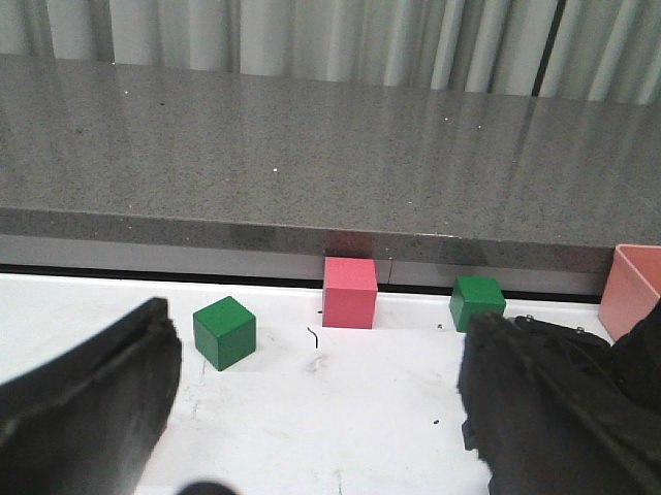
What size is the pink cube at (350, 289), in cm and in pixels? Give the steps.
True span ≈ 8.2 cm
Edge pixels: (348, 327), (352, 258)
Span in pixels = √((352 − 348)² + (327 − 258)²) = 69 px
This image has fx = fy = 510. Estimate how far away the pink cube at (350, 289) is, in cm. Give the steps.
Depth = focal length × true span ÷ span in pixels = 510 × 8.2 ÷ 69 = 60.6 cm
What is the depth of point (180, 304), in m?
0.615
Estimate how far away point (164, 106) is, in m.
0.923
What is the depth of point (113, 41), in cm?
112.1
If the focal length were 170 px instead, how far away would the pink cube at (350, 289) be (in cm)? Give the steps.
Depth = focal length × true span ÷ span in pixels = 170 × 8.2 ÷ 69 = 20.2 cm
